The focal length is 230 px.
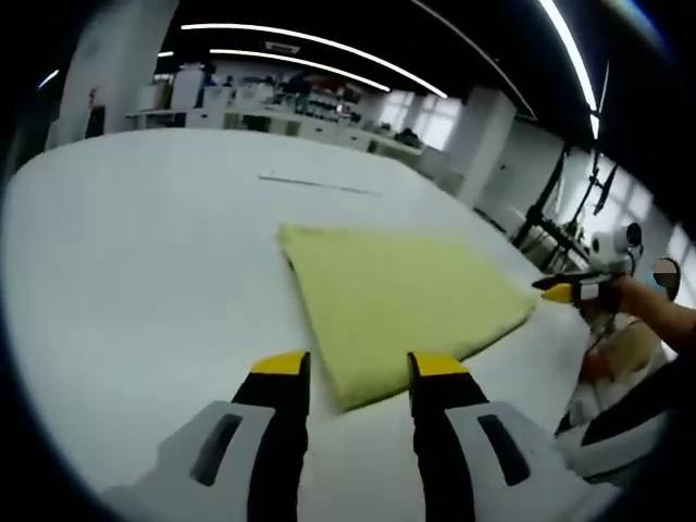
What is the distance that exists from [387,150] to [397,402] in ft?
11.63

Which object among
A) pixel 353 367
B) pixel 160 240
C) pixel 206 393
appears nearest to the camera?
pixel 206 393

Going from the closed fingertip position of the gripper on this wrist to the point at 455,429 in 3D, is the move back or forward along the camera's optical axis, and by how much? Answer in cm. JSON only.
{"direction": "back", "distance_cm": 7.5}

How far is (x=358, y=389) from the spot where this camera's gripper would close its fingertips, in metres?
0.05

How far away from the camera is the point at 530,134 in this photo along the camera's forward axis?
3340mm

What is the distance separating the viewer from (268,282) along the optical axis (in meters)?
0.20

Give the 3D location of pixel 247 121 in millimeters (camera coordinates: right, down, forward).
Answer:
(-2251, -2752, 3752)

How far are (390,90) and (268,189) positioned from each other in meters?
6.65

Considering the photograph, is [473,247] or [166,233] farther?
[473,247]

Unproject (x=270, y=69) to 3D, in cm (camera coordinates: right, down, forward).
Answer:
(-221.1, -473.4, 410.8)

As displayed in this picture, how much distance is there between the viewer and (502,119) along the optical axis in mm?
3251

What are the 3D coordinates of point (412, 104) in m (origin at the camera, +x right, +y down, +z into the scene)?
(1.475, -4.030, 5.101)

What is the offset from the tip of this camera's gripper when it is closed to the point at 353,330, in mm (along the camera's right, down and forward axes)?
(0, 13, 68)

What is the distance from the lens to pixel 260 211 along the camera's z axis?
0.30 metres

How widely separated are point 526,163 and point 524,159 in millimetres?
112

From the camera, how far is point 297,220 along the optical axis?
12.42 inches

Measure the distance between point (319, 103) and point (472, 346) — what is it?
5997mm

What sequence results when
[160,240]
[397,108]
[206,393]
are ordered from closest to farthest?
1. [206,393]
2. [160,240]
3. [397,108]

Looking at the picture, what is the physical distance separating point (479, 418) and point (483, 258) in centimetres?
44.7

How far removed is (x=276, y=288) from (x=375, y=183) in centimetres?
48.9

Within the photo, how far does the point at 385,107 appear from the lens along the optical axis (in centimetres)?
544.8

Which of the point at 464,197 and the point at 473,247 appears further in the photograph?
the point at 464,197

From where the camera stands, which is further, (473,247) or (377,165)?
(377,165)

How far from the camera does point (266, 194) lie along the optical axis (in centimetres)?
35.6

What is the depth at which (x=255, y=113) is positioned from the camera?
1761 mm

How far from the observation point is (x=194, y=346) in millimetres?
126

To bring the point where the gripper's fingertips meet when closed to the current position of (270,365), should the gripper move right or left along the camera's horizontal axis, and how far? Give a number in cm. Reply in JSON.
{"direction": "left", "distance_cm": 3.6}
